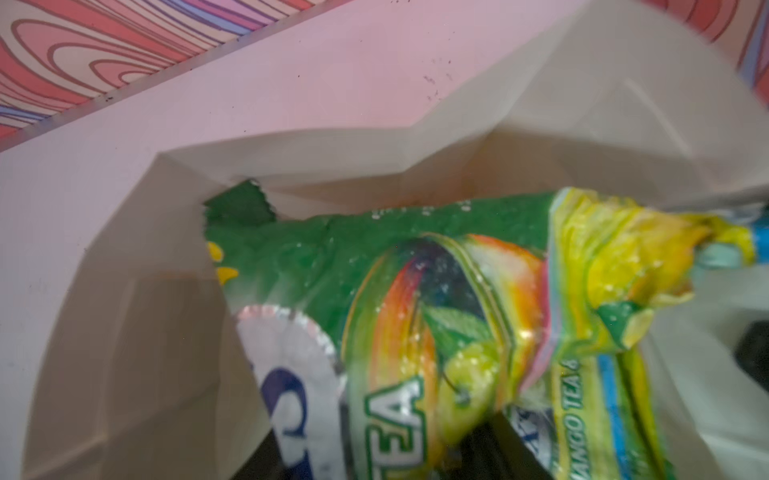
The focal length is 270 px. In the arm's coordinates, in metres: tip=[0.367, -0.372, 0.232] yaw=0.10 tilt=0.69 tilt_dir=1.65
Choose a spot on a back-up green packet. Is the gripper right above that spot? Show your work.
Back-up green packet: at (409, 314)
Going straight down, the gripper lands at: (385, 391)
Offset right in the picture: about 0.005 m
Offset up in the picture: about 0.026 m
Picture right, in the arm's axes = (cos(yaw), sin(yaw)) = (cos(0.10), sin(0.10)) = (0.995, 0.100)
Picture up, in the arm's axes = (-sin(yaw), cos(yaw)) = (-0.100, 0.995)
Move = offset right * picture right + offset up * picture up = 0.005 * (0.995, 0.100) + 0.026 * (-0.100, 0.995) = (0.002, 0.026) m
Target = tip + move = (0.367, -0.372) + (0.002, 0.026) = (0.369, -0.346) m
Distance to move = sqrt(0.002^2 + 0.026^2) = 0.026 m
Lined up (within 0.02 m)? 0.026 >= 0.02, so no
